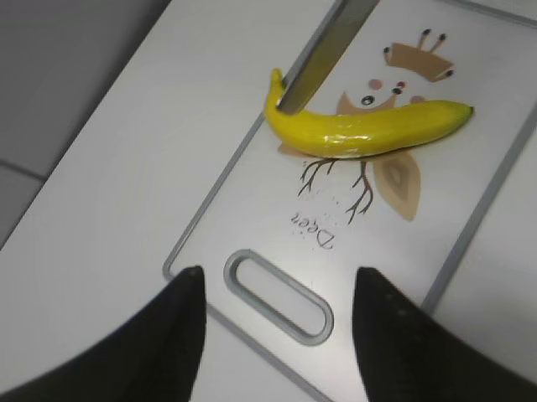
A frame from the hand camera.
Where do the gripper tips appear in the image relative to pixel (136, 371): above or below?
In the image, the gripper tips are above pixel (136, 371).
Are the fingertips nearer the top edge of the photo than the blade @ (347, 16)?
No.
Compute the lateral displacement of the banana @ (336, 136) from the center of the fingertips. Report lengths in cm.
5 cm right or so.
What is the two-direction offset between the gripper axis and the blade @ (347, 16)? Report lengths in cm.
Move the gripper 7 cm right and 9 cm up.
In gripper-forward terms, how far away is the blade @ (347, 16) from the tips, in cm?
The blade @ (347, 16) is 36 cm ahead.
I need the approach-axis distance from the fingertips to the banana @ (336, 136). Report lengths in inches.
About 9 in, forward only.
